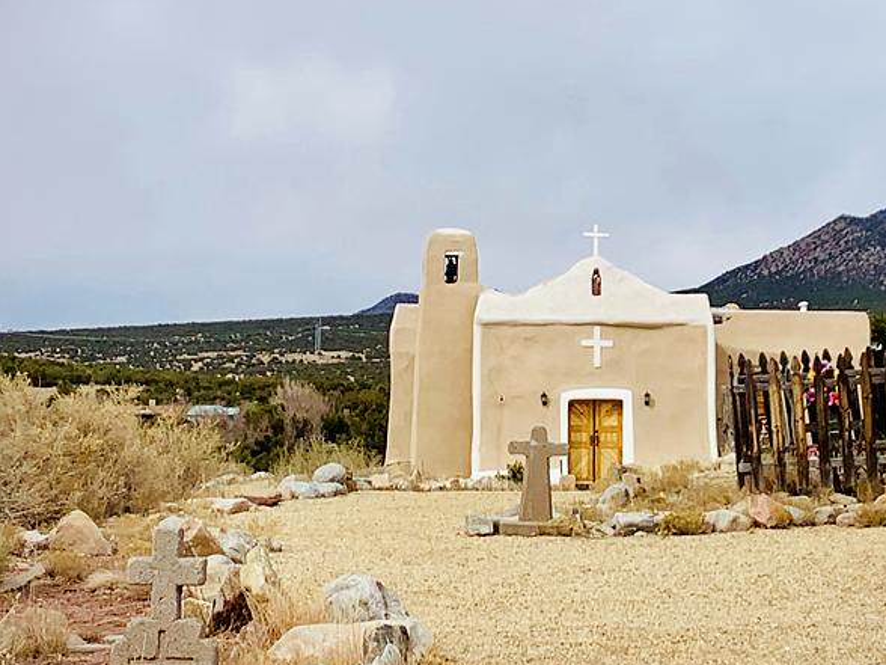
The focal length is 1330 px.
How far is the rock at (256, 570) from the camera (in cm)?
932.0
